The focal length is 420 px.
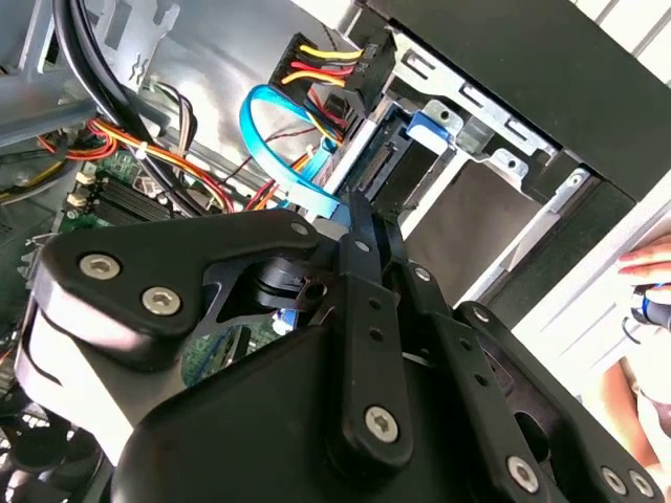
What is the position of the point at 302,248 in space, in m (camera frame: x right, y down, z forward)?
(-0.008, 0.000, 0.108)

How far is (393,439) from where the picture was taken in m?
0.063

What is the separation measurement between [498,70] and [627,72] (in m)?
0.045

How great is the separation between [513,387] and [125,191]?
1.006ft

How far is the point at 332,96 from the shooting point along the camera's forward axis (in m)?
0.284

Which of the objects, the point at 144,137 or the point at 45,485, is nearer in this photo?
the point at 144,137

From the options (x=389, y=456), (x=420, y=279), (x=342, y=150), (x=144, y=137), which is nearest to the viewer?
(x=389, y=456)

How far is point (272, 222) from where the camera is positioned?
108 millimetres

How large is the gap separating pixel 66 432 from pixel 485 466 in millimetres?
374

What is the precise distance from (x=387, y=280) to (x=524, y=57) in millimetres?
90

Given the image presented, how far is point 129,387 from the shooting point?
0.218ft

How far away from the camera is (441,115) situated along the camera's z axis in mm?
163

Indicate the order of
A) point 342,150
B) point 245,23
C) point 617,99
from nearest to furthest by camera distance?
point 617,99, point 342,150, point 245,23

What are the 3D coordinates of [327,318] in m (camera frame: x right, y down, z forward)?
(-0.002, 0.016, 0.095)

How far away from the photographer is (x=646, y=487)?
0.080m

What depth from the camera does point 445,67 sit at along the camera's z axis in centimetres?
14.5

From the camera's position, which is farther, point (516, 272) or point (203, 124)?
point (203, 124)

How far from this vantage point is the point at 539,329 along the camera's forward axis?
1.327ft

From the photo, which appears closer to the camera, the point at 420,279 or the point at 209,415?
the point at 209,415

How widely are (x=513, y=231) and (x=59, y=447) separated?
1.181ft

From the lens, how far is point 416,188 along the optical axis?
182 millimetres

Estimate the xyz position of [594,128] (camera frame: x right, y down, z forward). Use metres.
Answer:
(0.095, -0.044, 0.150)

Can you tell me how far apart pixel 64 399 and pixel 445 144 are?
14.5cm
